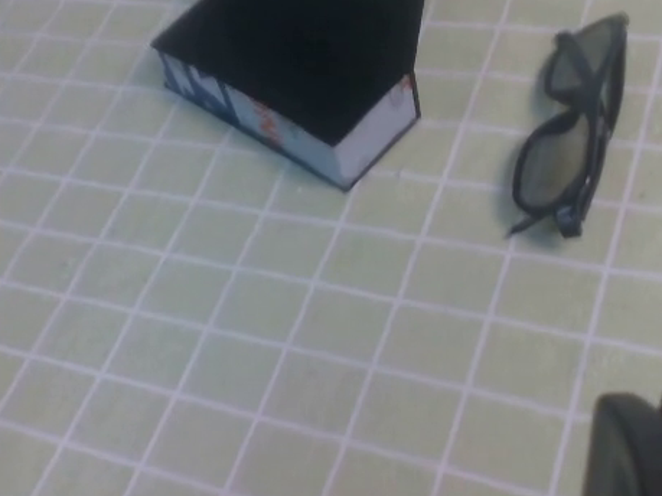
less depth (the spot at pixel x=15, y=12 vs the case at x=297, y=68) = case at x=297, y=68
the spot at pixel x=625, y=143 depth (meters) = 0.483
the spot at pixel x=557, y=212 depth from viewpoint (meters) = 0.443
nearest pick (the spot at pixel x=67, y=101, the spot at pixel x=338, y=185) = spot at pixel x=338, y=185
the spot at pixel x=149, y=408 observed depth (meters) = 0.448
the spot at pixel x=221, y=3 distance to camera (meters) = 0.562
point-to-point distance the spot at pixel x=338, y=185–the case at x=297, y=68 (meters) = 0.071
